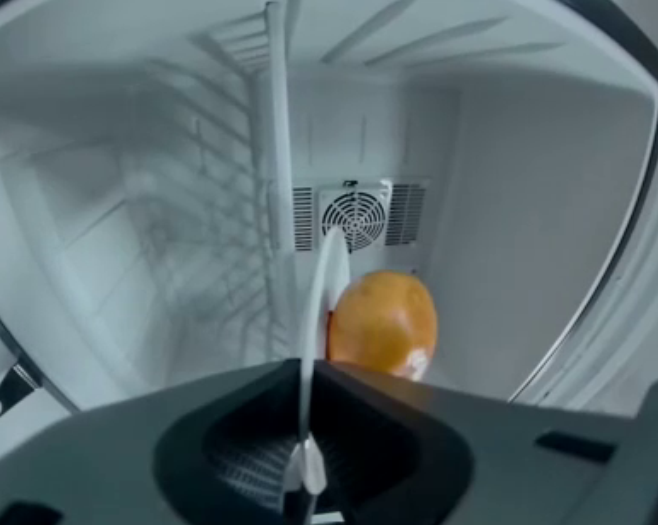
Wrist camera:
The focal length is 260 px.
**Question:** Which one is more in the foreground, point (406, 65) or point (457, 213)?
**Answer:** point (406, 65)

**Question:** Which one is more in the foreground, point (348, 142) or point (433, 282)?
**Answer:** point (348, 142)

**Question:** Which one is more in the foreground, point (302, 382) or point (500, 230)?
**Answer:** point (302, 382)

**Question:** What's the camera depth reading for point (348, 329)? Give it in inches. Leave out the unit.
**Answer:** 5.9

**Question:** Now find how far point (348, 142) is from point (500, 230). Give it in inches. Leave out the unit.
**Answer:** 7.4

